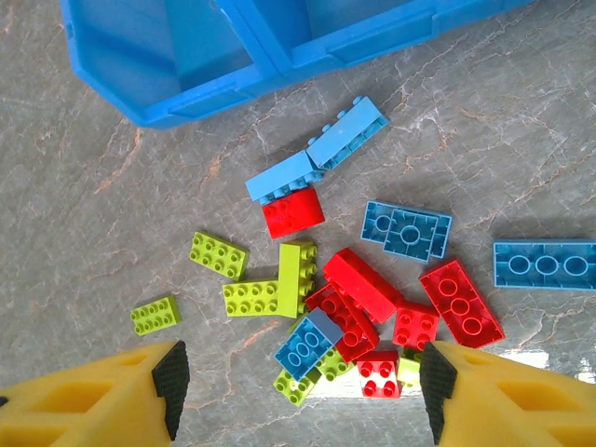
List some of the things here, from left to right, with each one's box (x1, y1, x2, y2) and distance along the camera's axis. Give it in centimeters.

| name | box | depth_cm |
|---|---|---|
| blue plastic bin | [61, 0, 534, 129] | 36.4 |
| lime green toy brick | [130, 295, 182, 335] | 40.7 |
| lime green toy brick | [190, 232, 249, 280] | 36.6 |
| lime green toy brick | [223, 279, 278, 317] | 34.7 |
| blue toy brick | [246, 150, 323, 205] | 30.2 |
| red toy brick | [263, 188, 325, 238] | 31.8 |
| lime green toy brick | [274, 368, 321, 406] | 33.2 |
| blue toy brick | [275, 308, 343, 381] | 29.4 |
| lime green toy brick | [278, 241, 318, 318] | 30.8 |
| red toy brick | [305, 284, 379, 362] | 30.3 |
| blue toy brick | [306, 97, 388, 169] | 27.8 |
| lime green toy brick | [316, 348, 355, 382] | 32.5 |
| red toy brick | [323, 248, 403, 323] | 28.8 |
| red toy brick | [357, 351, 402, 399] | 30.0 |
| blue toy brick | [361, 201, 398, 244] | 29.3 |
| blue toy brick | [384, 210, 439, 263] | 26.2 |
| red toy brick | [392, 301, 439, 351] | 28.3 |
| lime green toy brick | [397, 348, 422, 386] | 27.5 |
| red toy brick | [419, 258, 505, 348] | 27.1 |
| blue toy brick | [494, 239, 596, 291] | 24.7 |

